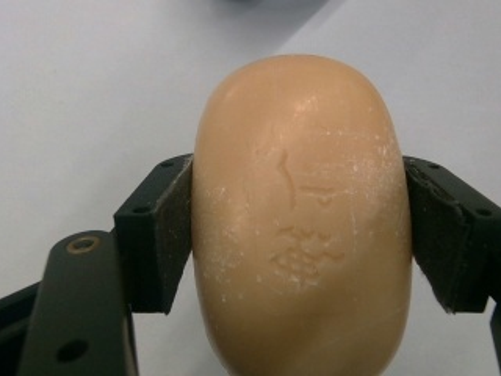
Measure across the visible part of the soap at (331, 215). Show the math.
Real span ~ 5.7 cm
Edge pixels: (193, 215), (409, 215)
Span in the image = 409 - 193 = 216 px
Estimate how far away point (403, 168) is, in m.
0.095
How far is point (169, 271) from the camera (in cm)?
8.0
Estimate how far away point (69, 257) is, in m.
0.068
